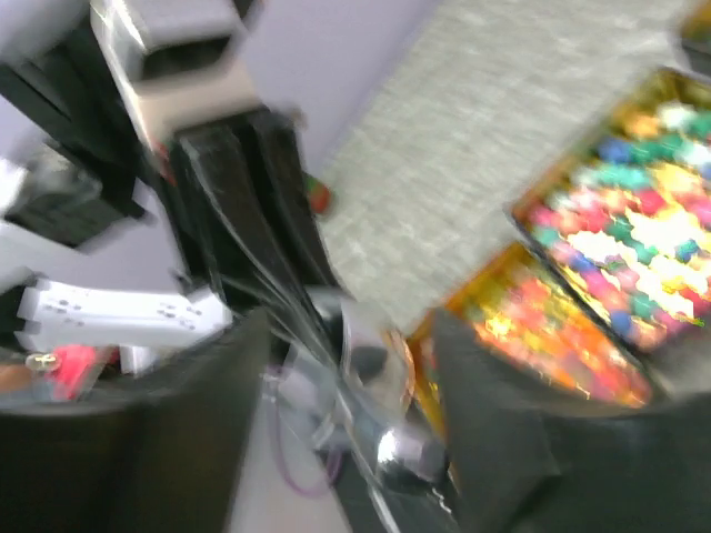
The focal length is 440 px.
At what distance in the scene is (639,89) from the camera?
0.36m

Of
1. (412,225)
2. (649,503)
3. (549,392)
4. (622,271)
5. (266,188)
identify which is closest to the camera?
(649,503)

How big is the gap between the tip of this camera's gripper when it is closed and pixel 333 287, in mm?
69

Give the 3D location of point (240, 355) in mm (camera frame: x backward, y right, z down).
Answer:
(-112, -32, 24)

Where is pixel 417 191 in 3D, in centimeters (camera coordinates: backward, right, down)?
(-58.1, 7.1, -9.6)

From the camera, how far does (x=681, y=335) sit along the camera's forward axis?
30.8 cm

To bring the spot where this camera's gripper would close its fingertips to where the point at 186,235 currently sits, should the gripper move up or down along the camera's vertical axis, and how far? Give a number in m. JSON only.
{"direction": "up", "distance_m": 0.033}

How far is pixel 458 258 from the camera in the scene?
49.8 centimetres

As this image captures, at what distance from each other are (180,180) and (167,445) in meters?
0.15

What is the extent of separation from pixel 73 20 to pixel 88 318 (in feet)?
1.08

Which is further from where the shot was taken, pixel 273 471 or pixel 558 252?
pixel 273 471

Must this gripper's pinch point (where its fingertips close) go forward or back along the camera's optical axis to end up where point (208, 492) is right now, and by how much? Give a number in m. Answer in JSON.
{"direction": "back", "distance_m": 0.059}

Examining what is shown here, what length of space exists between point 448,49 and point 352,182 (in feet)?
0.78

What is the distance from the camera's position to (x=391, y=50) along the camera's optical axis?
2.365 ft

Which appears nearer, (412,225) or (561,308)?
(561,308)

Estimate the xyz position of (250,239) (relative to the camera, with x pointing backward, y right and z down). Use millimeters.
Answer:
(-201, -52, -11)

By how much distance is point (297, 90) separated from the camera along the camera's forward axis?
0.69 meters

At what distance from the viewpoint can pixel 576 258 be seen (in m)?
0.39

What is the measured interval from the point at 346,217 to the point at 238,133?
476 mm

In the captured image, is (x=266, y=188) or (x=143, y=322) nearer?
(x=266, y=188)

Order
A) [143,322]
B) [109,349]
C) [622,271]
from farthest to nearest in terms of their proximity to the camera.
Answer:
[109,349]
[143,322]
[622,271]

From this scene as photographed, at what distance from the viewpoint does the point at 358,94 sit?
738 mm

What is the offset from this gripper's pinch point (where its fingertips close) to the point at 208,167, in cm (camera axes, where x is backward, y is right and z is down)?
(-3.9, -6.2, -6.0)

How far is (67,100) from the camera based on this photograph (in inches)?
8.66

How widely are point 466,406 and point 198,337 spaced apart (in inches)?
17.39

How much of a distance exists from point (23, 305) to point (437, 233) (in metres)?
0.44

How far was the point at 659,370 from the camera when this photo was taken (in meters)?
0.33
